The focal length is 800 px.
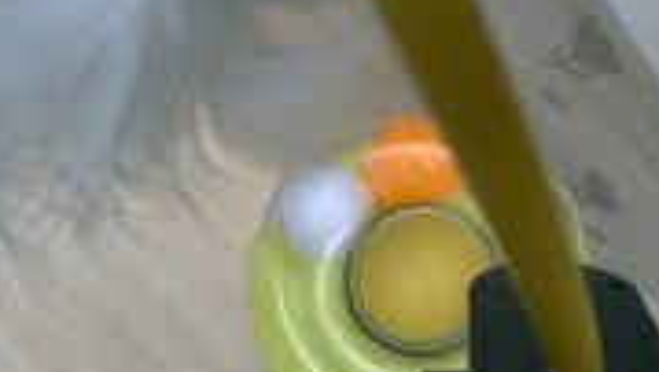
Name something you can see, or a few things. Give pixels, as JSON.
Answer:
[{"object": "thin yellow wand", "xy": [443, 60]}]

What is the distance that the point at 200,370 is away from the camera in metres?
0.393

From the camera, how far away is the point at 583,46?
22.2 cm

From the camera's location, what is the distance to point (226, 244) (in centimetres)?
39.8

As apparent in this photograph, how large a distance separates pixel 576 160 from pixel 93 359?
24.6 centimetres

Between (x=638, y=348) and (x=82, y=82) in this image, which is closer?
(x=638, y=348)

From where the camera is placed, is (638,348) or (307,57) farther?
(307,57)

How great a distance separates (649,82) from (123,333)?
0.279 metres

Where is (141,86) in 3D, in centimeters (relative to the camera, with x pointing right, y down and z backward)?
(-8.5, -4.5, -40.4)

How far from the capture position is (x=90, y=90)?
0.404 meters

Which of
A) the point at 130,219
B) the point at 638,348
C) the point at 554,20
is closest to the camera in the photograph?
the point at 638,348

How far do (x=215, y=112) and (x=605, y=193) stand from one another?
0.199 metres

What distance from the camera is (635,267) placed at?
0.309 meters

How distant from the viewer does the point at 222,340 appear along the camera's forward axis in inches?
15.54

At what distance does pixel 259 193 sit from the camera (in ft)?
1.311

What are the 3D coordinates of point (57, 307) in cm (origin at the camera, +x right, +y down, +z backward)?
(-12.4, 5.8, -39.6)

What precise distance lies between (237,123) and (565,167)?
0.561 feet

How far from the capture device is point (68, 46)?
40.6 centimetres
